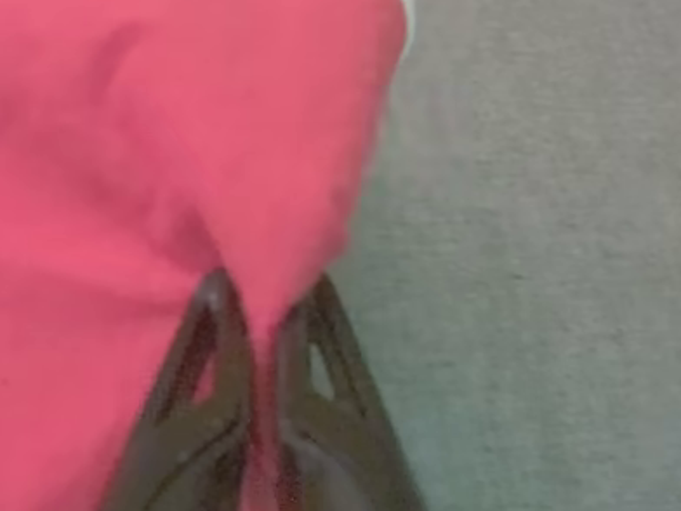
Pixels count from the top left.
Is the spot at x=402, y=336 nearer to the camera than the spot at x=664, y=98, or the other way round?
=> Comparing the spot at x=664, y=98 with the spot at x=402, y=336, the nearer to the camera is the spot at x=402, y=336.
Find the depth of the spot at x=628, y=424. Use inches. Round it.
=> From the viewpoint of this photo, the spot at x=628, y=424 is 7 inches away.
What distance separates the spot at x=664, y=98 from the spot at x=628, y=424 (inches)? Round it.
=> Measured in 3D, the distance from the spot at x=664, y=98 to the spot at x=628, y=424 is 4 inches.
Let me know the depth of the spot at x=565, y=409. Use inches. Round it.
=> The camera sees the spot at x=565, y=409 at a depth of 7 inches.
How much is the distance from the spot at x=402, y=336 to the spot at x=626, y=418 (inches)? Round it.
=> The actual distance between the spot at x=402, y=336 and the spot at x=626, y=418 is close to 2 inches.
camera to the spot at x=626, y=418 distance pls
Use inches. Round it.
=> The spot at x=626, y=418 has a depth from the camera of 7 inches.
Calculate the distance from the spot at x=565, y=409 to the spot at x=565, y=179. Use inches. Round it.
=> As the crow flies, the spot at x=565, y=409 to the spot at x=565, y=179 is 2 inches.
